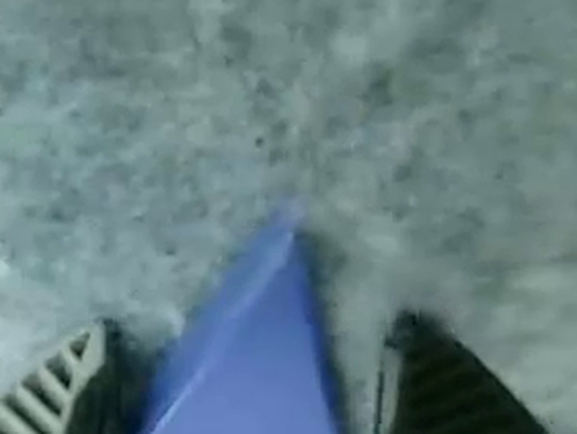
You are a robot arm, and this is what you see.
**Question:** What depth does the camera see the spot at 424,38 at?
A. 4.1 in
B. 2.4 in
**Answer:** A. 4.1 in

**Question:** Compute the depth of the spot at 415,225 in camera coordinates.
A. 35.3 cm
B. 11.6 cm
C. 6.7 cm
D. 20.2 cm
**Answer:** B. 11.6 cm

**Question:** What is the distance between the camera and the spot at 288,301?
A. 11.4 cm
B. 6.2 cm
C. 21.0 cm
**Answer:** A. 11.4 cm

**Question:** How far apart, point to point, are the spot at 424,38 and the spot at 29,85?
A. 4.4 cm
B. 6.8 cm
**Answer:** A. 4.4 cm

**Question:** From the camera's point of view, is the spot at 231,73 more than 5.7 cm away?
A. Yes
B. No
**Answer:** A. Yes

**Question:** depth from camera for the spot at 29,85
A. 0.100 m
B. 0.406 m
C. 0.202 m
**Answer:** A. 0.100 m

